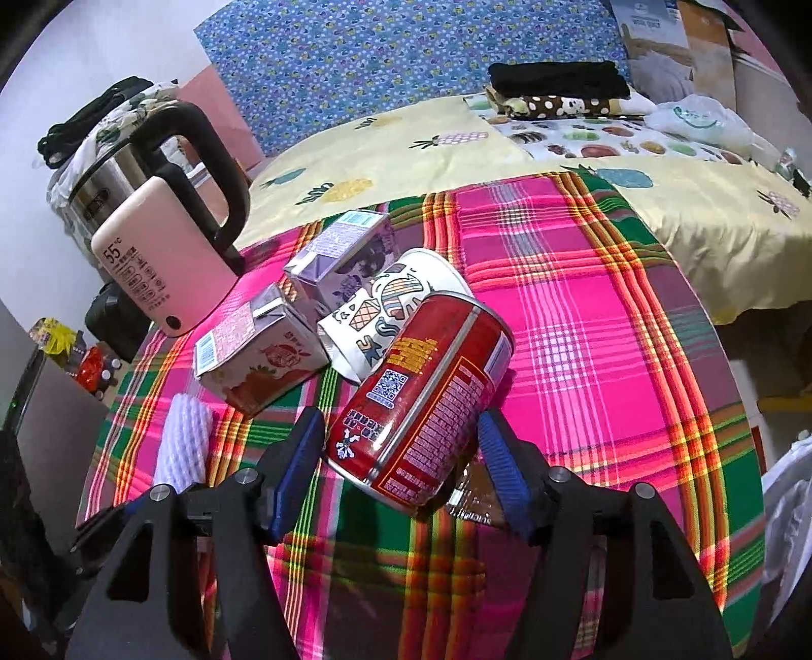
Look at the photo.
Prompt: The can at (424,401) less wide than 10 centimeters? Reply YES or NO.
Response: YES

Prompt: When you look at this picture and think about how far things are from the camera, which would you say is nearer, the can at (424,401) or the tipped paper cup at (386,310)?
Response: The can is nearer the lens.

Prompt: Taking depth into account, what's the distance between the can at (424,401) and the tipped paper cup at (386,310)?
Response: Estimated: 6.9 centimeters.

